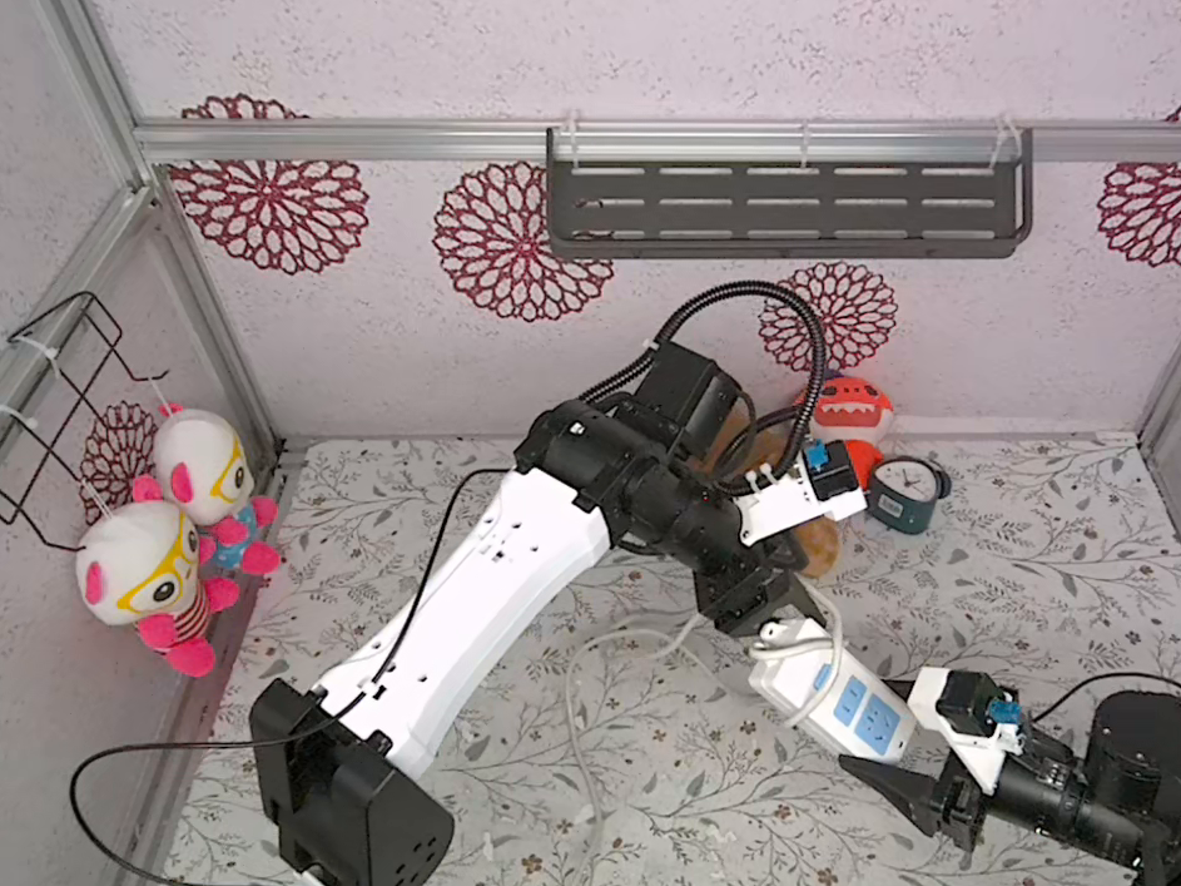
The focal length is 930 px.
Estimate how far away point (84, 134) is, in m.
0.904
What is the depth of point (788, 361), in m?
1.206
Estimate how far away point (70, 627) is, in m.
0.859
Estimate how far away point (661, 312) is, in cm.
113.7
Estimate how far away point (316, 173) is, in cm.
99.0
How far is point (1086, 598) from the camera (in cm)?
108.4
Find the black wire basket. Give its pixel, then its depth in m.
(21, 439), 0.764 m
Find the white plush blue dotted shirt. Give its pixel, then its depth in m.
(204, 466), 0.949 m
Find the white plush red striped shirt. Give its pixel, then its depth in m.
(138, 564), 0.862 m
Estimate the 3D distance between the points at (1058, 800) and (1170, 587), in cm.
60.9
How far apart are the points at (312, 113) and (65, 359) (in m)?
0.339
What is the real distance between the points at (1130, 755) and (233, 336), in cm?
107.0
